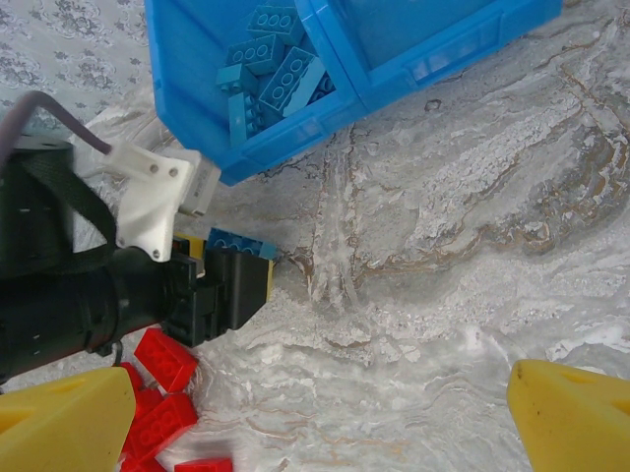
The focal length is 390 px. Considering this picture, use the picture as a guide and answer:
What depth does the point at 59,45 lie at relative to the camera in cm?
47.7

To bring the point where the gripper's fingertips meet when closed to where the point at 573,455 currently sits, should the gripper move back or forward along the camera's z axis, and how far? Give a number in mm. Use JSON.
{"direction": "back", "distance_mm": 21}

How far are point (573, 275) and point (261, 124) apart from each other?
0.301 m

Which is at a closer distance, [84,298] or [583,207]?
[84,298]

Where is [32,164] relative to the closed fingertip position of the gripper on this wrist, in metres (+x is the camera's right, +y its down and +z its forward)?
(-0.129, -0.068, 0.078)

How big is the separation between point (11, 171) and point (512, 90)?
13.06 inches

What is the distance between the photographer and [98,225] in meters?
0.219

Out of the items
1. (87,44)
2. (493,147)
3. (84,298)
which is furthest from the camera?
(87,44)

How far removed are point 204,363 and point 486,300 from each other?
265 mm

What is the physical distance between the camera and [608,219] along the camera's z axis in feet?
0.837

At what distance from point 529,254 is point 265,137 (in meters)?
0.228

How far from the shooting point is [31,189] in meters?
0.175

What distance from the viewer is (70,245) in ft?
0.662

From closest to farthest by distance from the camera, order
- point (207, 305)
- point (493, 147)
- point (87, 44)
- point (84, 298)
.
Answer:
point (84, 298)
point (207, 305)
point (493, 147)
point (87, 44)

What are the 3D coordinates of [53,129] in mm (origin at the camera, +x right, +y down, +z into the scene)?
(-400, -163, 579)

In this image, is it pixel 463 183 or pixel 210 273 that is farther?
pixel 463 183

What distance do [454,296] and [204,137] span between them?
0.254 metres

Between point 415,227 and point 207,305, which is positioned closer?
point 207,305

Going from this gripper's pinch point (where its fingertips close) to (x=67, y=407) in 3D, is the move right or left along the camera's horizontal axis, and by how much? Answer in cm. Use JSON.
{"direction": "left", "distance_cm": 4.8}

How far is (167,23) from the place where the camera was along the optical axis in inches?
14.65

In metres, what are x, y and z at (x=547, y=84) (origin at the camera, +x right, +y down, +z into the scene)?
(0.178, -0.117, 0.292)

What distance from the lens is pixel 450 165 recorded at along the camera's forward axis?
1.024ft

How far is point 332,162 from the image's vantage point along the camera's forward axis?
363 millimetres

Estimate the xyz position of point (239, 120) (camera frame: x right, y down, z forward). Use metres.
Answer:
(-0.076, -0.115, 0.381)

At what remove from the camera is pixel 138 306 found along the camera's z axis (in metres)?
0.238

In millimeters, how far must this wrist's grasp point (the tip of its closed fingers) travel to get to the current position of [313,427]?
250

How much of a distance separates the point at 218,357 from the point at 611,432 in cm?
34.9
